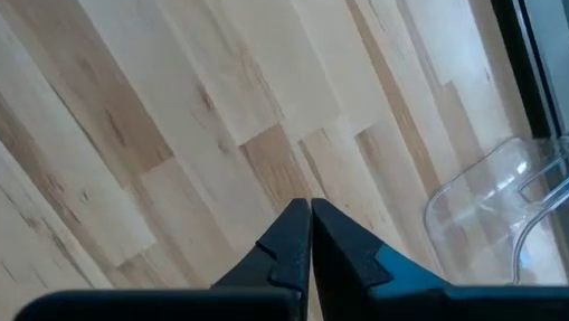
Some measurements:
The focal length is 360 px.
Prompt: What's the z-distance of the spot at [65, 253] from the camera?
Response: Somewhere near 10 in.

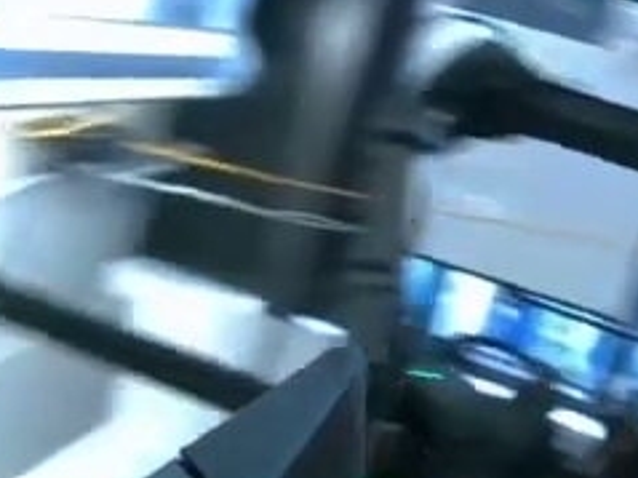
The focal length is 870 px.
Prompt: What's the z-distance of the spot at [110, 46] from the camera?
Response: Somewhere near 129 in.

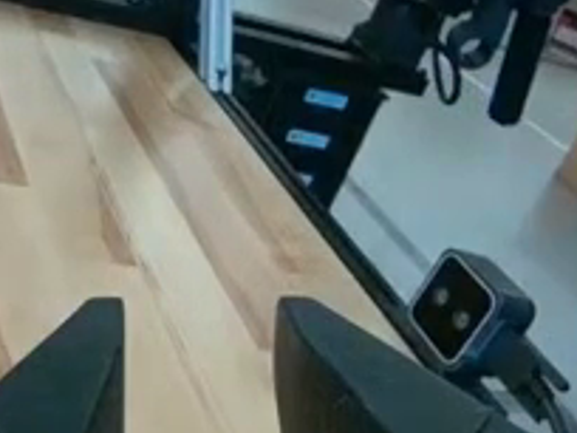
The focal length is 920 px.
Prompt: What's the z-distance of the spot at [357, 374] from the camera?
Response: Somewhere near 3 in.

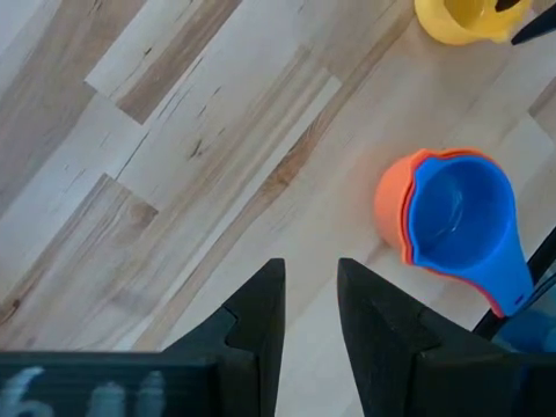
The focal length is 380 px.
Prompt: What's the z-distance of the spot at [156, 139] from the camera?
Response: Somewhere near 10 in.

